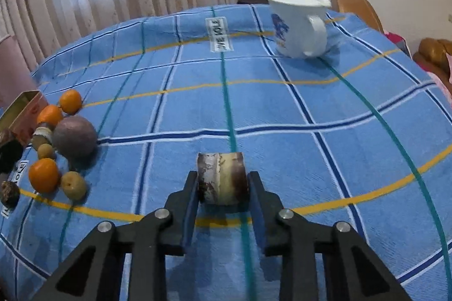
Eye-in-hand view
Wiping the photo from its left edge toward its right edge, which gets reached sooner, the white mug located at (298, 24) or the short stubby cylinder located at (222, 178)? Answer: The short stubby cylinder
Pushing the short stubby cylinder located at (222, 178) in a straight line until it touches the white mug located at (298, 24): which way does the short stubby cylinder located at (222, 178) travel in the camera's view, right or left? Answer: Right
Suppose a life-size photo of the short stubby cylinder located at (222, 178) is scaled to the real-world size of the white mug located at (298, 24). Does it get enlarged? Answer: Yes
